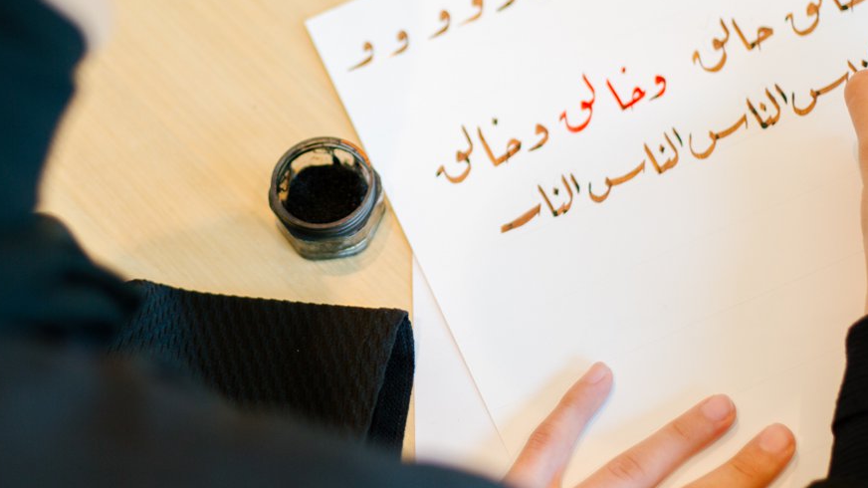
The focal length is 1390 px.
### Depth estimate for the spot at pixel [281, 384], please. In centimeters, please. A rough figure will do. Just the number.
49

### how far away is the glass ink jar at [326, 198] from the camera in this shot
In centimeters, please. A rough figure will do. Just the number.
51

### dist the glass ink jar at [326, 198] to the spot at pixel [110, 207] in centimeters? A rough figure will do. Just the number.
9

